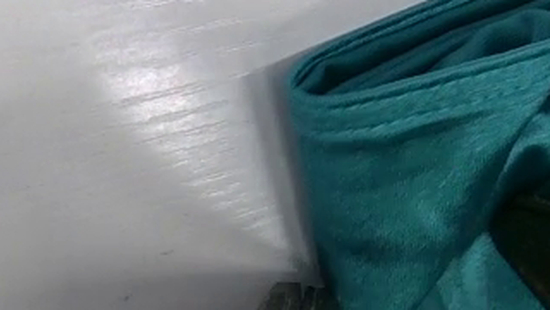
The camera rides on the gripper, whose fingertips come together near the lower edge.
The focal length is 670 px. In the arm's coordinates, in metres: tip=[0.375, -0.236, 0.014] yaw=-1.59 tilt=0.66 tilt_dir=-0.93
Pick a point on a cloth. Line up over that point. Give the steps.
Cloth: pixel (487, 93)
Going straight down, the gripper lands at: (297, 290)
Offset right in the picture ≈ 0.028 m
Offset up in the picture ≈ 0.048 m
Picture right, in the arm's axes = (cos(yaw), sin(yaw)) = (cos(-1.59), sin(-1.59)) = (-0.019, -1.000)
Picture up, in the arm's axes = (-sin(yaw), cos(yaw)) = (1.000, -0.019)
Move = offset right × picture right + offset up × picture up = 0.028 × (-0.019, -1.000) + 0.048 × (1.000, -0.019) = (0.047, -0.029) m
Goal = tip + move = (0.375, -0.236) + (0.047, -0.029) = (0.422, -0.265) m
Distance to move = √(0.047² + (-0.029)²) = 0.055 m
Lined up before moving (within 0.02 m)? 0.055 ≥ 0.02, so no
